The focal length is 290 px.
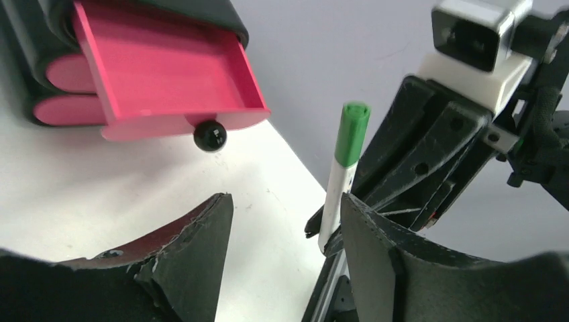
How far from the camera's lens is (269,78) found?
0.64 metres

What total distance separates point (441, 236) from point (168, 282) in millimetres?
719

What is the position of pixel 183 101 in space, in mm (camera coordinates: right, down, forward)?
(-101, -60, 279)

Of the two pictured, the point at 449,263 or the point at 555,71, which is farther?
the point at 555,71

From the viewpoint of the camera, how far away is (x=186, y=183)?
15.21 inches

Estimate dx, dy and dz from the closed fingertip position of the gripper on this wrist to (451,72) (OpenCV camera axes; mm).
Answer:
(106, -77, 37)

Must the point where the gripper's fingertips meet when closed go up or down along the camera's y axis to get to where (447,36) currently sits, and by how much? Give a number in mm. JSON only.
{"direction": "up", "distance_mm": 95}

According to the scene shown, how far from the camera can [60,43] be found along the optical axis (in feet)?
0.73

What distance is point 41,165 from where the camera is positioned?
10.98 inches

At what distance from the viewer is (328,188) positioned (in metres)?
0.17

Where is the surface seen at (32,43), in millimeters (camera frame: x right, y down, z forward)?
(-198, -92, 222)

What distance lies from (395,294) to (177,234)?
6.4cm

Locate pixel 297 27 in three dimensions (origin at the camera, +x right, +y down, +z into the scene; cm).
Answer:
(1.8, -26.9, 57.6)

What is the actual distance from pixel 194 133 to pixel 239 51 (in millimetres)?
126

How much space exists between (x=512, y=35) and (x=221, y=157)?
379 mm

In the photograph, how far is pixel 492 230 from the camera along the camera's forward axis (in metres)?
0.61

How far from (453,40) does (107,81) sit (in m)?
0.23

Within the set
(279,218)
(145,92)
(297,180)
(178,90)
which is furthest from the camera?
(297,180)

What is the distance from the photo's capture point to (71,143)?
1.010 ft

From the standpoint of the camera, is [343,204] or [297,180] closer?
[343,204]

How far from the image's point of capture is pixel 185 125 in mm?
257

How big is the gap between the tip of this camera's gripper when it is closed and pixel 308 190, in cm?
42.9

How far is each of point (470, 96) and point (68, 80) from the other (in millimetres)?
316

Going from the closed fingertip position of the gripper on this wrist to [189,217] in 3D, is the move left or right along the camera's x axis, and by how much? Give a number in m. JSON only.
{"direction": "left", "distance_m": 0.035}

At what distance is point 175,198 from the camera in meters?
0.36

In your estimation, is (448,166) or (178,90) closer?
(448,166)

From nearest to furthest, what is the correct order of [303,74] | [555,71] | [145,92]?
[555,71], [145,92], [303,74]
